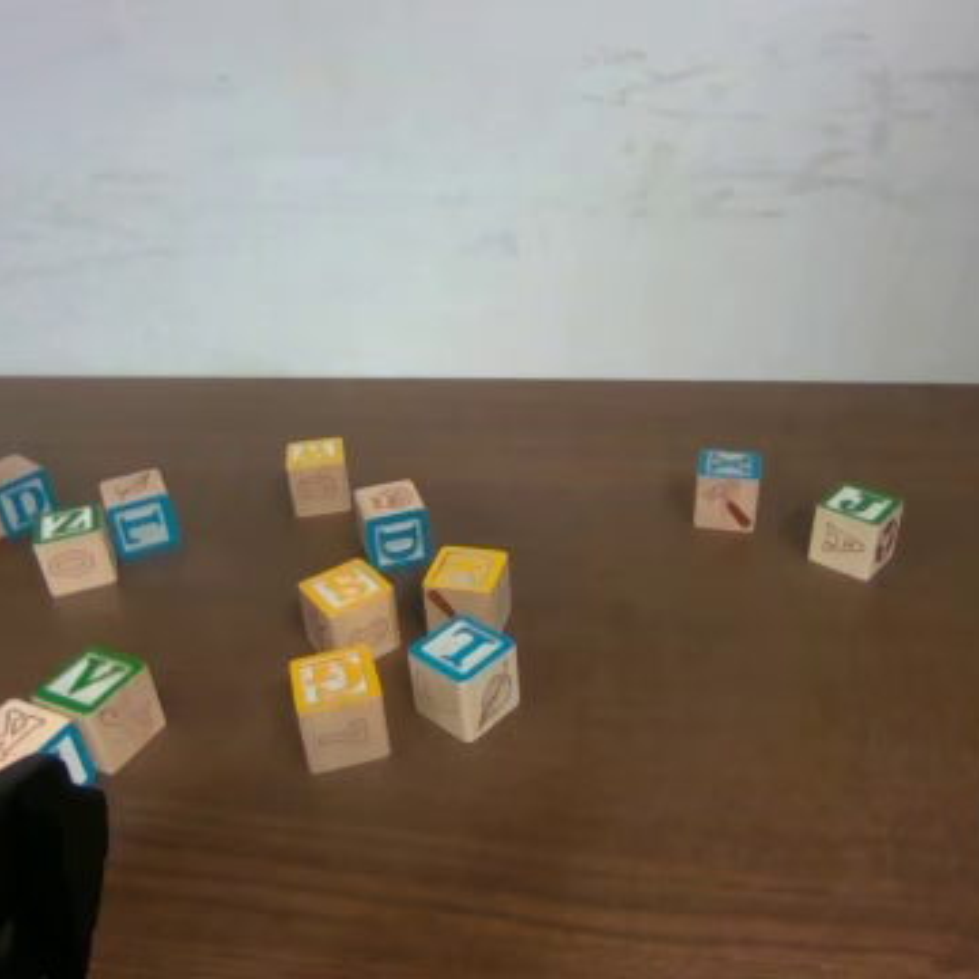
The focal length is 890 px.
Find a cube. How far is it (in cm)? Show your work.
Position in the image: (466, 654)
Opposite edges: (424, 715), (505, 635)
Size in the image = sqrt((505 - 424)^2 + (715 - 635)^2) = 114 px
Physical size ≈ 4.4 cm
Depth = focal length * physical size / size in the image = 890 * 4.4 / 114 = 34.4 cm
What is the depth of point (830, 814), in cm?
29.7
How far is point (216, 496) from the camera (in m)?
0.503
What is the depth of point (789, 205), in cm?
55.5
